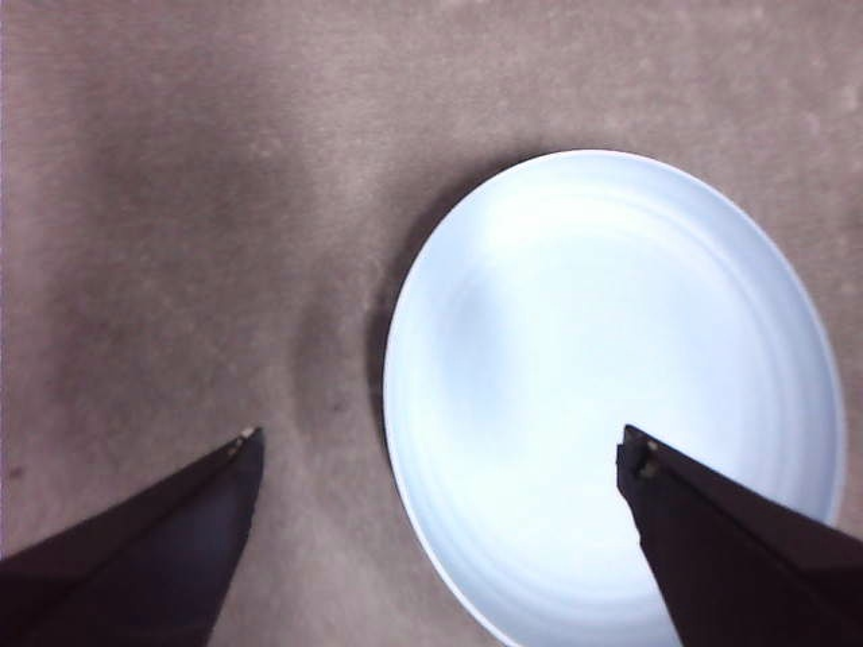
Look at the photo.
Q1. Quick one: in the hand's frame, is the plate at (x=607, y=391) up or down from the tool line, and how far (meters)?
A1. Go 0.047m down.

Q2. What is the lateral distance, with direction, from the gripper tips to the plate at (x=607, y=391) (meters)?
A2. It comes to 0.071m right.

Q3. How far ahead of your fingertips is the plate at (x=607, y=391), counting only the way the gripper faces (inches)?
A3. The plate at (x=607, y=391) is 4.7in ahead.

